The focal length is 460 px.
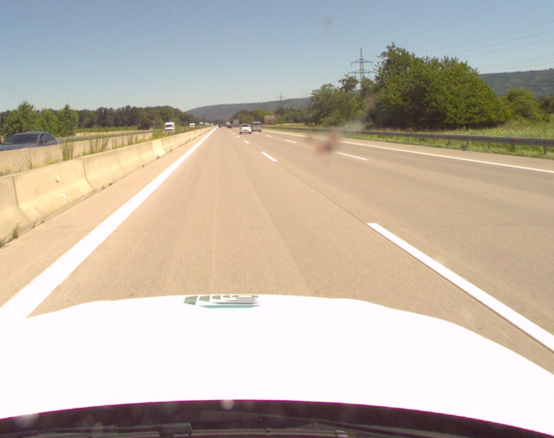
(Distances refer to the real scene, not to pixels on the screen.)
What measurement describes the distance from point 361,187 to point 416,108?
47734 millimetres

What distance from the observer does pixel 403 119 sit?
188 ft

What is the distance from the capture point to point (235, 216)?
7617 mm

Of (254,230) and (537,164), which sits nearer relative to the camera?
(254,230)

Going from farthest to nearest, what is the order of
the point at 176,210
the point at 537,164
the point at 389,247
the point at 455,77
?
the point at 455,77 > the point at 537,164 > the point at 176,210 > the point at 389,247

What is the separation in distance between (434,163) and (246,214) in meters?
11.6

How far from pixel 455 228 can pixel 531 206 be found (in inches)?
104

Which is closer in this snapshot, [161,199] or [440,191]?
[161,199]

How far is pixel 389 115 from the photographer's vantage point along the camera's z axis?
57681mm

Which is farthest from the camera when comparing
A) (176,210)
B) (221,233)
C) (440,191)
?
(440,191)

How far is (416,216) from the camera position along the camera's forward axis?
7774 millimetres

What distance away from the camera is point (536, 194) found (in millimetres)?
10150

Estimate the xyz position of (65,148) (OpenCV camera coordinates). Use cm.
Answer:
(-617, -194, 1264)

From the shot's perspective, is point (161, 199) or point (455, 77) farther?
point (455, 77)

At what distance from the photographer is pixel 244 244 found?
6086 millimetres

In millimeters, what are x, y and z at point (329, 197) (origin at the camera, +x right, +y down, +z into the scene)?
(1009, -451, 9568)

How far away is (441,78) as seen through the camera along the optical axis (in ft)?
174

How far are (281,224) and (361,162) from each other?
11267 mm

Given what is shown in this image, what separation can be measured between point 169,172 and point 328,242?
926 centimetres

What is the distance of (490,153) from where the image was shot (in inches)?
874

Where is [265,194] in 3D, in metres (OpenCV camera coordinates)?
(-0.28, -0.53, 9.98)

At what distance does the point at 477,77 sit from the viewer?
55.4 metres

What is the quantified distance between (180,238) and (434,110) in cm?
5282
